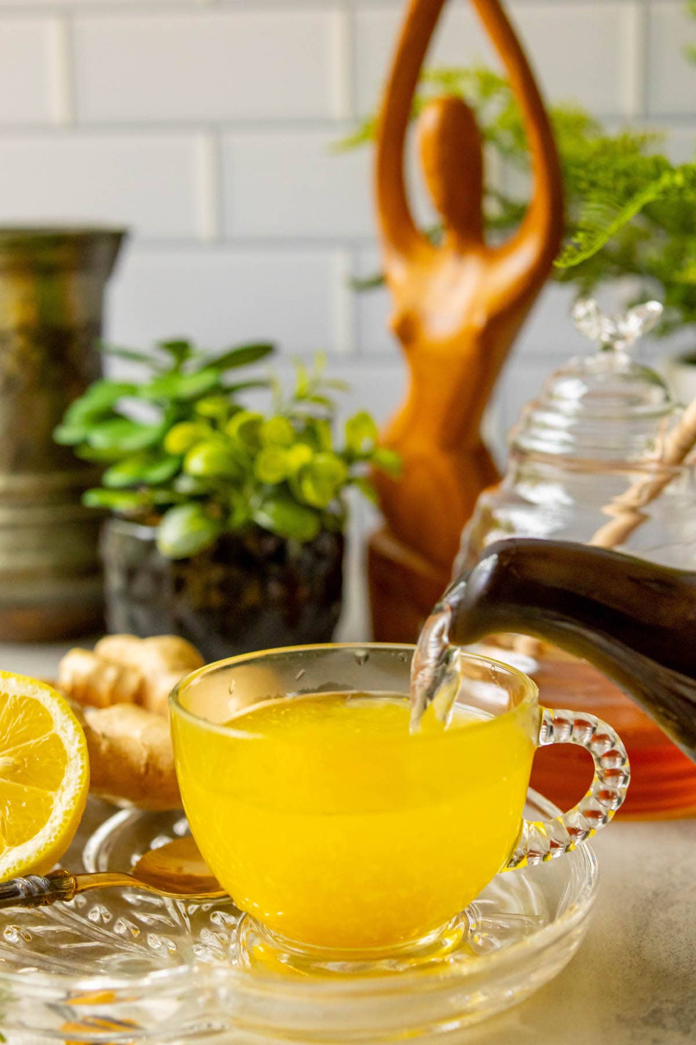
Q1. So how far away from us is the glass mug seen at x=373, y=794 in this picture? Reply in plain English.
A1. The glass mug seen at x=373, y=794 lies at roughly 45.8 cm from the camera.

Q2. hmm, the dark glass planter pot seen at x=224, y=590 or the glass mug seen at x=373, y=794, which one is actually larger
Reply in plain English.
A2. In actual size, the bigger of the glass mug seen at x=373, y=794 and the dark glass planter pot seen at x=224, y=590 is the glass mug.

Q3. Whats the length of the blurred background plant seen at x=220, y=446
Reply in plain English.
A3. The real-world length of the blurred background plant seen at x=220, y=446 comes to approximately 12.2 cm.

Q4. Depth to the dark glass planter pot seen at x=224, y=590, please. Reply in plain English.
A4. The depth of the dark glass planter pot seen at x=224, y=590 is 66.4 cm.

